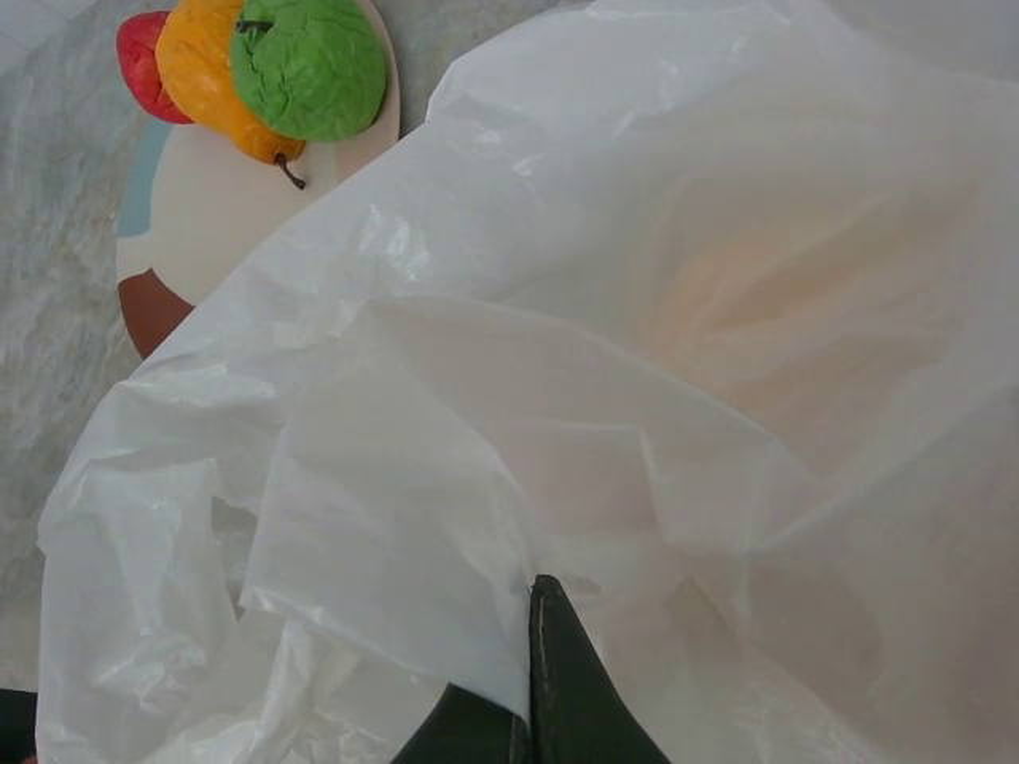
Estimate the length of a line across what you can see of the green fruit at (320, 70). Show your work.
True span ~ 6.7 cm
Edges: (233, 70), (386, 70)
Span in the image = 386 - 233 = 153 px
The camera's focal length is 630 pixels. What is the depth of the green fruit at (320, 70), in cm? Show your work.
Distance from the camera = focal length * true span / span in the image = 630 * 6.7 / 153 = 27.6 cm
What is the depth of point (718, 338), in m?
0.209
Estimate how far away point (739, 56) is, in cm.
19.4
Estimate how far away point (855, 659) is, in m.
0.172
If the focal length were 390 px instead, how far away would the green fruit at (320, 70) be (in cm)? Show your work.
Distance from the camera = focal length * true span / span in the image = 390 * 6.7 / 153 = 17.1 cm
